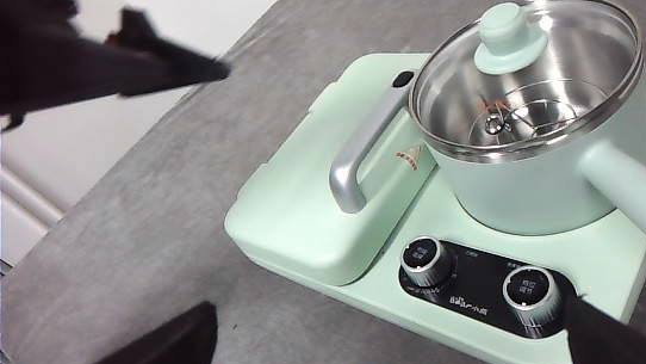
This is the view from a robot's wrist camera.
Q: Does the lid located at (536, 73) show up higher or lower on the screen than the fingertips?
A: In the picture, the lid located at (536, 73) appears higher than the fingertips.
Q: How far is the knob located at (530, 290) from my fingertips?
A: The fingertips are 24 centimetres from the knob located at (530, 290).
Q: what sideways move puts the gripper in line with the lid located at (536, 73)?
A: 10 centimetres to the right, roughly.
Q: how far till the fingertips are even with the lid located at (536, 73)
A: 28 centimetres more.
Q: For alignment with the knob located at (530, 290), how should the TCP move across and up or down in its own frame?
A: The sideways and vertical offset from the gripper's axis to the knob located at (530, 290) is 9 centimetres to the right and 11 centimetres down.
